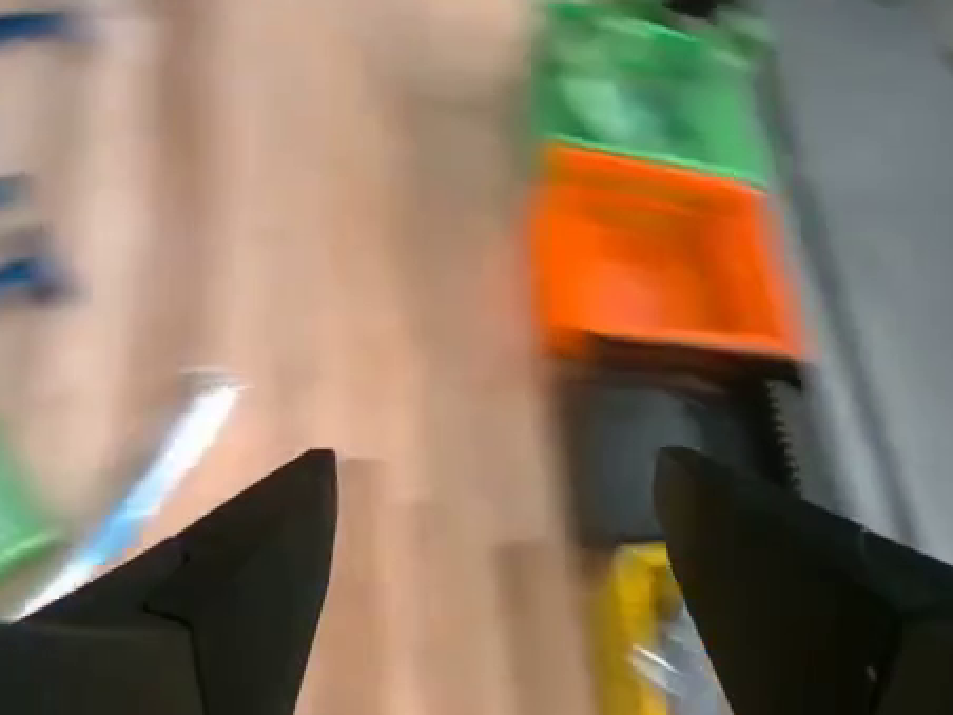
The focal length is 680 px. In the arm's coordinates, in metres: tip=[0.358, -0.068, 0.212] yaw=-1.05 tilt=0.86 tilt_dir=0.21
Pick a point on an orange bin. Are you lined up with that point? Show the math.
Orange bin: pixel (656, 258)
Where the gripper would land if it went straight down: (297, 600)
Gap right in the picture ≈ 0.214 m
Gap up in the picture ≈ 0.223 m
Picture right, in the arm's axes = (cos(yaw), sin(yaw)) = (cos(-1.05), sin(-1.05)) = (0.498, -0.867)
Picture up, in the arm's axes = (-sin(yaw), cos(yaw)) = (0.867, 0.498)
Move = gap right × picture right + gap up × picture up = 0.214 × (0.498, -0.867) + 0.223 × (0.867, 0.498) = (0.300, -0.074) m
Goal = tip + move = (0.358, -0.068) + (0.300, -0.074) = (0.658, -0.142) m
Length of the move = √(0.300² + (-0.074)²) = 0.309 m
Lined up (within 0.02 m)? 0.309 ≥ 0.02, so no
